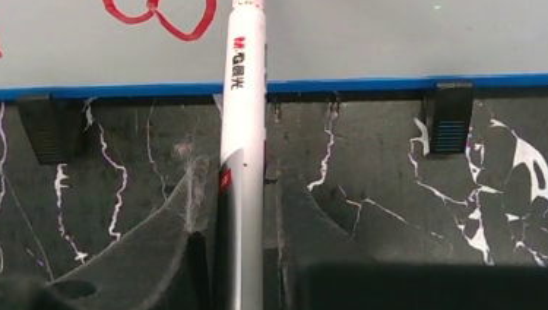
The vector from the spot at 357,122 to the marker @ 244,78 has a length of 4 inches.
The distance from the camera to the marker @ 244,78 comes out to 6 inches.
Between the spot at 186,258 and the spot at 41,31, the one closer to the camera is the spot at 186,258.
